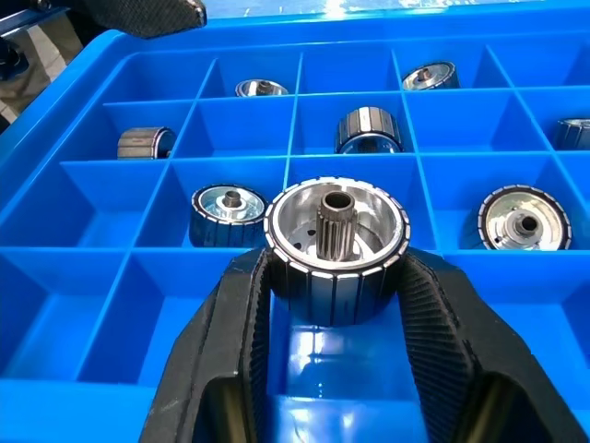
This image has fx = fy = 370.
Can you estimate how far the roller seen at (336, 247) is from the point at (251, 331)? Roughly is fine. I get 0.03 m.
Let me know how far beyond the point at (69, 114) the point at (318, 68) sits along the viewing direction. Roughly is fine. It's 0.04 m farther away.
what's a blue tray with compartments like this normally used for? it's used for keeping parts sorted and separated.
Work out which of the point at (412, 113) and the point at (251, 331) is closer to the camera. Closer: the point at (251, 331)
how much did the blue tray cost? can't tell from the photo
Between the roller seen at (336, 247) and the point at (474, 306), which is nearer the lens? Should be the point at (474, 306).
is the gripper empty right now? no, it isn't
